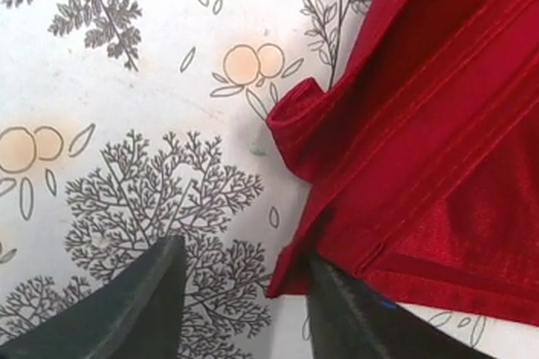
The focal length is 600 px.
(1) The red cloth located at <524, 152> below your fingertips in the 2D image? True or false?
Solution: False
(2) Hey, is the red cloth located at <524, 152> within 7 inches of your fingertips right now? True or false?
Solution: True
